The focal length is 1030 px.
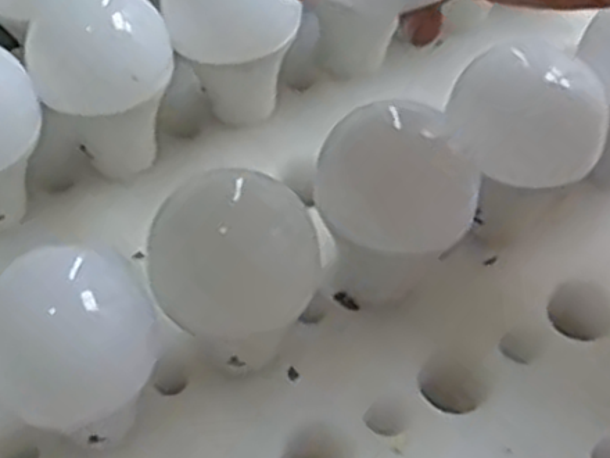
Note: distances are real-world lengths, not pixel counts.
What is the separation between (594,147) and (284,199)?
5.42 inches

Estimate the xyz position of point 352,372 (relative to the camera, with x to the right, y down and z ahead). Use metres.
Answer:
(0.020, 0.061, 0.451)

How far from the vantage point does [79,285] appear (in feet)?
1.206

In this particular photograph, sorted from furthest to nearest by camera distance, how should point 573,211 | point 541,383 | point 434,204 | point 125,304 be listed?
1. point 573,211
2. point 541,383
3. point 434,204
4. point 125,304

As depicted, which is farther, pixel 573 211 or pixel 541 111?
pixel 573 211

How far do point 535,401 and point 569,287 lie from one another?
0.060 meters

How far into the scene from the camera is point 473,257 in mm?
485

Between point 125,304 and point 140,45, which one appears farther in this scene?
point 140,45

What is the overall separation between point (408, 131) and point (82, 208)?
0.175m

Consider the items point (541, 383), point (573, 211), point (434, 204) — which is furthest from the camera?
point (573, 211)

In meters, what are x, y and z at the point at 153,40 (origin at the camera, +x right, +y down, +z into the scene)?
(-0.069, -0.085, 0.458)

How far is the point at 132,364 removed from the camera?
36.9cm

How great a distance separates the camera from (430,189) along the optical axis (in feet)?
1.353

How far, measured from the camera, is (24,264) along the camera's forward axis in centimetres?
36.5

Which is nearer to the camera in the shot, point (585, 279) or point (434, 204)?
point (434, 204)

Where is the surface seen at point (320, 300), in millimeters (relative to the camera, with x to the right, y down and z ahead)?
(7, 32, 469)

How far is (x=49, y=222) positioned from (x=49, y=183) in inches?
0.79

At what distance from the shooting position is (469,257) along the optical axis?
486mm

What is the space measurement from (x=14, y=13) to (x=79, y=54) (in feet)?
0.171

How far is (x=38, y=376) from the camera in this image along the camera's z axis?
35.4 cm

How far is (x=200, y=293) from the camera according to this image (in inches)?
14.99

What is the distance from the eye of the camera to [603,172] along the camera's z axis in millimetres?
517

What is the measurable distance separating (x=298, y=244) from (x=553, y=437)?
0.141 meters
